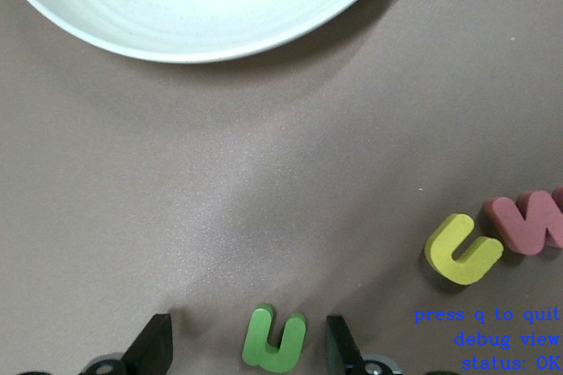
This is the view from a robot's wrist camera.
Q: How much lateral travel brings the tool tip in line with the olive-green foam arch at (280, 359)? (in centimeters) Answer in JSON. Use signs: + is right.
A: {"right_cm": 1.5}
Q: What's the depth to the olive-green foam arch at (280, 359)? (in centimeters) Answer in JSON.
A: {"result_cm": 14.5}
